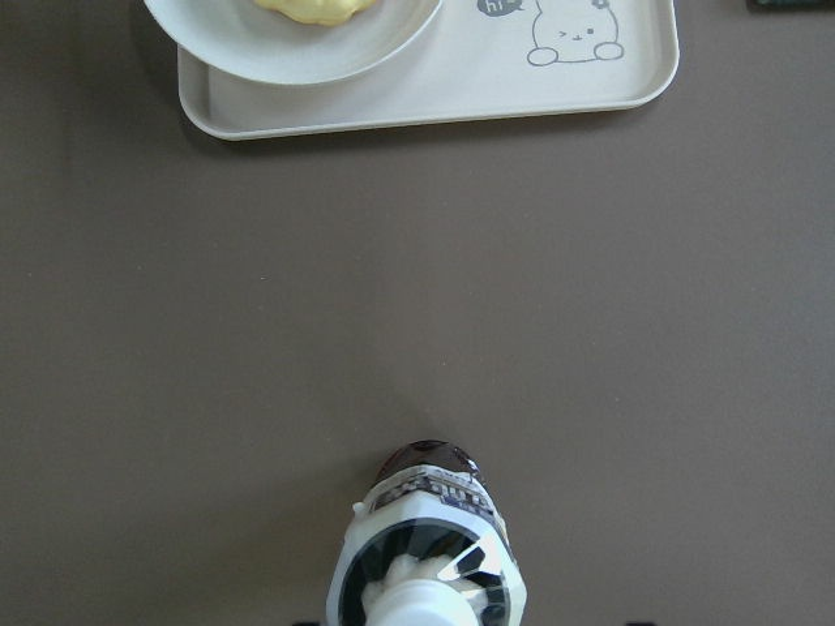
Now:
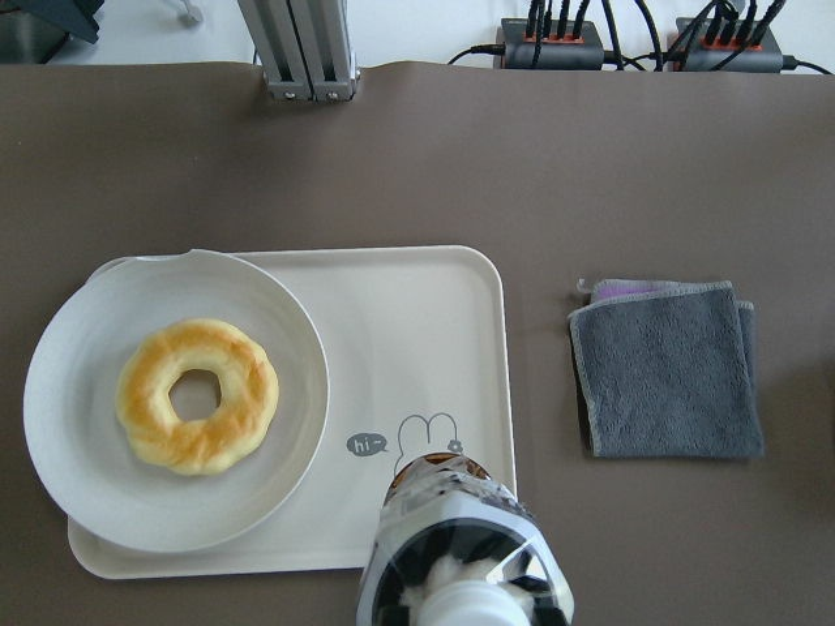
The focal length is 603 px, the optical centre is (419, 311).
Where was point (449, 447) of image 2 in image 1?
[593, 3]
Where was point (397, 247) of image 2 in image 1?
out of view
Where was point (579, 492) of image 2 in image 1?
[745, 45]
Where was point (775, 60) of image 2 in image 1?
out of view
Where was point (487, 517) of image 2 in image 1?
moved
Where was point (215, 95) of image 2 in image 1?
out of view
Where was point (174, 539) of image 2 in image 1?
[296, 81]
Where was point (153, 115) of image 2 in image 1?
out of view
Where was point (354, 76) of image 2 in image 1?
out of view
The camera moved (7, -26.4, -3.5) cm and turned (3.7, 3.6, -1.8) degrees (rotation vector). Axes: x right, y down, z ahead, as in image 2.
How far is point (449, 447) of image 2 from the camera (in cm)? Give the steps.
Same point in image 1: (593, 3)
Lens distortion: small
Without the rotation = (593, 3) rotated by (-3.7, -3.6, 1.8) degrees = (557, 60)
Parallax in y = 60 − 447 = -387 px
Pixels from centre = 60 − 311 = -251 px
Depth = (focal length × move down − pixels from centre × move ahead) ÷ parallax = (603 × (-26.4) − (-251) × (-3.5)) ÷ (-387) = (-15919.2 − 878.5) ÷ (-387) = -16797.7 ÷ (-387) = 43.4 cm
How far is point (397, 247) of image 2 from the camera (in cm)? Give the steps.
Same point in image 1: out of view, so can't triangulate
Estimated depth ≈ 45.7 cm
